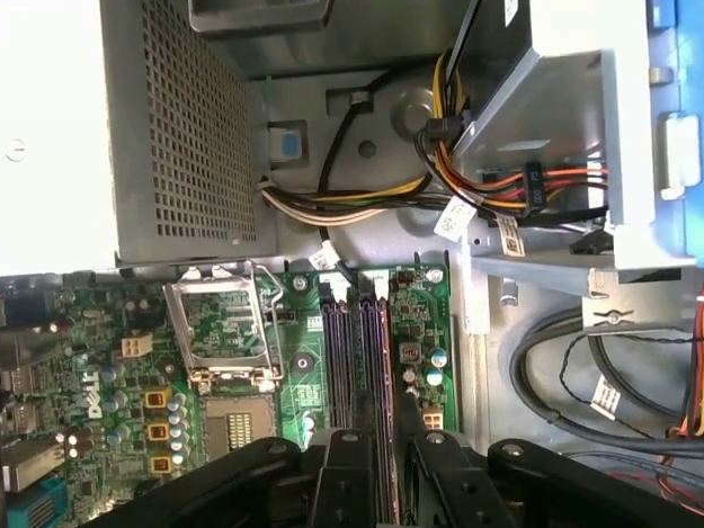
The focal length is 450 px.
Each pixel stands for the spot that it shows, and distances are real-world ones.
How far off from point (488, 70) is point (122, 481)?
0.277 m

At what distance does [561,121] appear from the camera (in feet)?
0.460

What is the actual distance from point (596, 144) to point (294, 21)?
0.468ft

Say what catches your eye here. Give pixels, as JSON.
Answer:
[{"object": "ram", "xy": [384, 444]}]

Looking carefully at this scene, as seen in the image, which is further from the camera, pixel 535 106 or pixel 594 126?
pixel 594 126

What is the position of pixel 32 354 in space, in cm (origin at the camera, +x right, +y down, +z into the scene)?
(-17.7, 5.0, 24.3)

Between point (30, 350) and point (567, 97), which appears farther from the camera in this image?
point (30, 350)

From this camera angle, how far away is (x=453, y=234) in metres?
0.213

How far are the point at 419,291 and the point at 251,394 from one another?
0.353ft

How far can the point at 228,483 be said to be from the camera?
0.091 m

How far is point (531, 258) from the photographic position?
0.161 metres

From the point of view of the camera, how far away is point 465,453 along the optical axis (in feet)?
0.360

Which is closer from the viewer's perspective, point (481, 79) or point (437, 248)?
point (481, 79)

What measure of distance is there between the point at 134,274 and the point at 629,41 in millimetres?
250

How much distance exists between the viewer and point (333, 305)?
225 millimetres

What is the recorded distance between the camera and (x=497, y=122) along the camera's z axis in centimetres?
13.7

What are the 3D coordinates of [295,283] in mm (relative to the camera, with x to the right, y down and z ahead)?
(-30, 10, 239)

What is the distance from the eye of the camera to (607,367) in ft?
0.693
